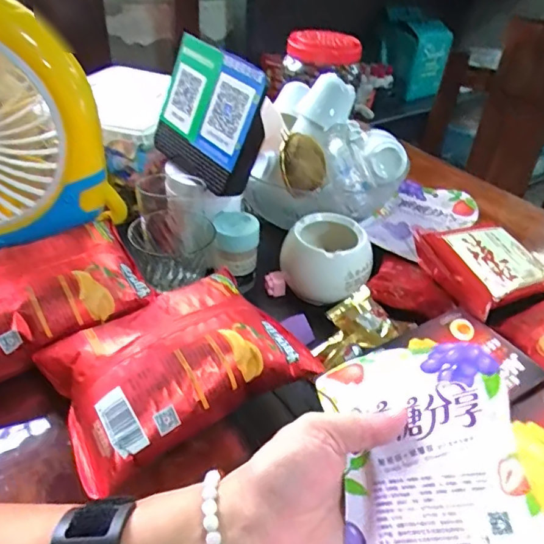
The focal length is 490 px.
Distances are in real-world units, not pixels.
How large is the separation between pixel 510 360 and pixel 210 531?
311 millimetres

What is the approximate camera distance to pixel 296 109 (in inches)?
25.55

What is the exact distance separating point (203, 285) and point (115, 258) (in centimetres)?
8.6

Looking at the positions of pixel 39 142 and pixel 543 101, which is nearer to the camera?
pixel 39 142

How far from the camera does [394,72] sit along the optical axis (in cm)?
167.5

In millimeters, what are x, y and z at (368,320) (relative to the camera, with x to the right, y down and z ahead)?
(96, 48, 485)

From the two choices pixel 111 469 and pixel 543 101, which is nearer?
pixel 111 469

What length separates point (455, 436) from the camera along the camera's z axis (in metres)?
0.28

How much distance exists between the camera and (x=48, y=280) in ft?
1.30

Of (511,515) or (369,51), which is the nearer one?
(511,515)

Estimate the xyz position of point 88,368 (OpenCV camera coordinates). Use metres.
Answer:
(-0.130, 0.069, 0.345)

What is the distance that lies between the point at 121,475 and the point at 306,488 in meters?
0.13

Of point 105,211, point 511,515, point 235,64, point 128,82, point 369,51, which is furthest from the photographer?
point 369,51

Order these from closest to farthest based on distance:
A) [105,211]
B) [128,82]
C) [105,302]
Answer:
[105,302] < [105,211] < [128,82]

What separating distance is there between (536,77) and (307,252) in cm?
100.5

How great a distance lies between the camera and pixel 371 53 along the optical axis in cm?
176.1

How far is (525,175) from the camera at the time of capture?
50.94 inches

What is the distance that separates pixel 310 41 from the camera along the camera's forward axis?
743 millimetres

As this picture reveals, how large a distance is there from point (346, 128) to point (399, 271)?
18.5cm

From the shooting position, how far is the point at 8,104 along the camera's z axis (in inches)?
16.39

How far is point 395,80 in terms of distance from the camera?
170.1cm

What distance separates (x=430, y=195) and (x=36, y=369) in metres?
0.52

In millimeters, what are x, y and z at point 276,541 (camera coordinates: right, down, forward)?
(2, 136, 247)
